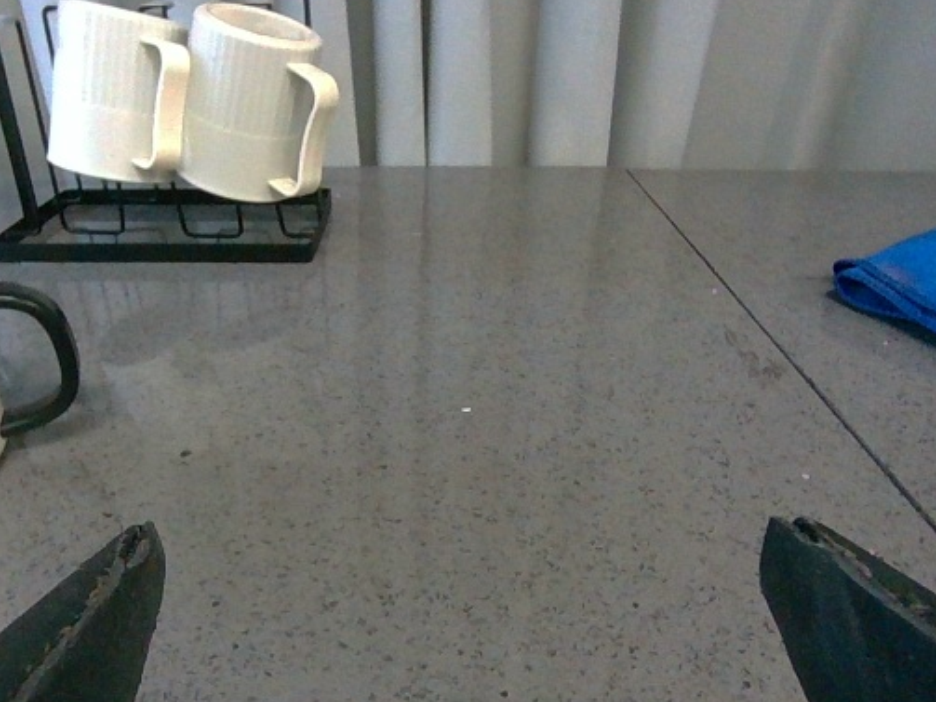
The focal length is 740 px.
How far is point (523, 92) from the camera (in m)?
0.73
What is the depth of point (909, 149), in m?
0.72
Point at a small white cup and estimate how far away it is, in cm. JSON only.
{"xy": [121, 66], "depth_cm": 43.1}
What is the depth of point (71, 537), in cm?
27.0
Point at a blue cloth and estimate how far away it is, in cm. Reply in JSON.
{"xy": [920, 280], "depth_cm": 40.1}
